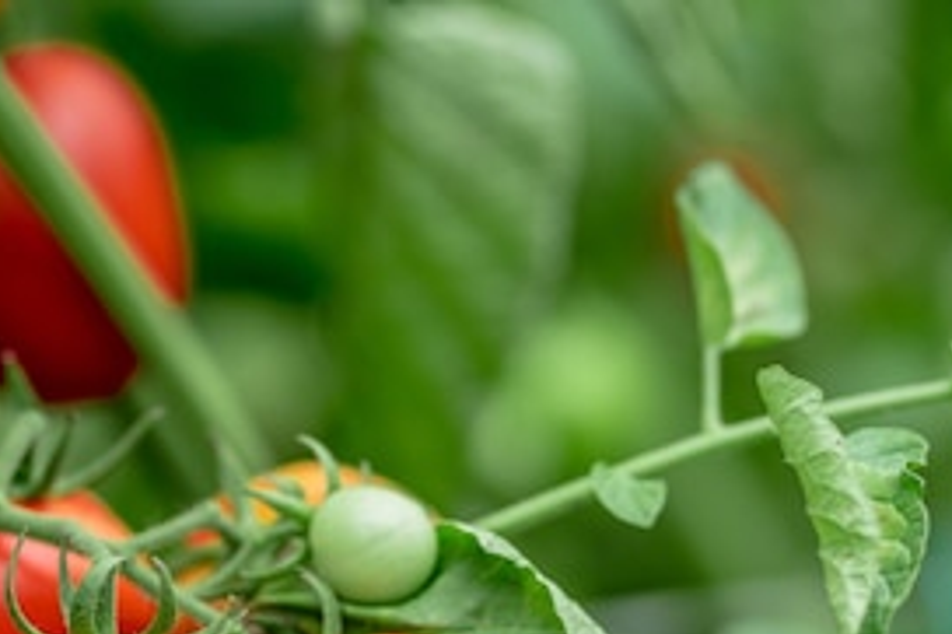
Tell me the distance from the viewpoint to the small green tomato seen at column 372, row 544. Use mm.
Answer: 620 millimeters
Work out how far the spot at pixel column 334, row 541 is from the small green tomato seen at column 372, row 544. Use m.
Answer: 0.007 meters
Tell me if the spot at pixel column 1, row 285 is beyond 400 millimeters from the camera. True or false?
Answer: true
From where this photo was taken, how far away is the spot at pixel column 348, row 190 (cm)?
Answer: 92.1 centimeters
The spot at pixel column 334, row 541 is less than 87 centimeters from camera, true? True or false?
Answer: true
